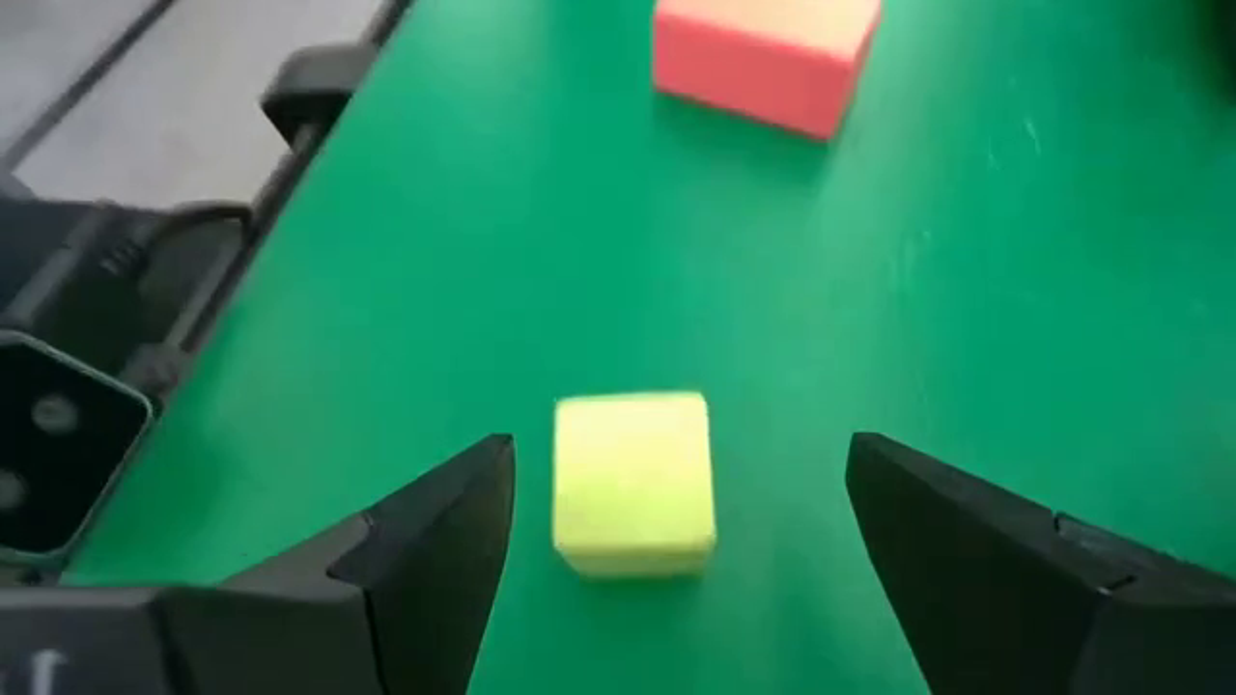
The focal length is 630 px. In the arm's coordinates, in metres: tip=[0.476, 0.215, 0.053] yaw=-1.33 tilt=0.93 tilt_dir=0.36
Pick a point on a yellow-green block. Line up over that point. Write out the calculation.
Yellow-green block: at (615, 444)
Going straight down, the gripper lands at: (682, 477)
Offset right in the image ≈ -0.013 m
Offset up in the image ≈ 0.006 m
Image right, in the arm's axes = (cos(yaw), sin(yaw)) = (cos(-1.33), sin(-1.33)) = (0.238, -0.971)
Image up, in the arm's axes = (-sin(yaw), cos(yaw)) = (0.971, 0.238)
Move = offset right × image right + offset up × image up = -0.013 × (0.238, -0.971) + 0.006 × (0.971, 0.238) = (0.003, 0.014) m
Goal = tip + move = (0.476, 0.215) + (0.003, 0.014) = (0.479, 0.229) m
Length of the move = √(0.003² + 0.014²) = 0.014 m
Lined up to begin with (within 0.02 m)? 0.014 < 0.02, so yes
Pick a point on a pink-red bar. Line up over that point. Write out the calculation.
Pink-red bar: at (758, 56)
Going straight down, the gripper lands at: (682, 477)
Offset right in the image ≈ 0.029 m
Offset up in the image ≈ 0.128 m
Image right, in the arm's axes = (cos(yaw), sin(yaw)) = (cos(-1.33), sin(-1.33)) = (0.238, -0.971)
Image up, in the arm's axes = (-sin(yaw), cos(yaw)) = (0.971, 0.238)
Move = offset right × image right + offset up × image up = 0.029 × (0.238, -0.971) + 0.128 × (0.971, 0.238) = (0.131, 0.002) m
Goal = tip + move = (0.476, 0.215) + (0.131, 0.002) = (0.607, 0.217) m
Length of the move = √(0.131² + 0.002²) = 0.131 m
Lined up to begin with (within 0.02 m)? 0.131 ≥ 0.02, so no
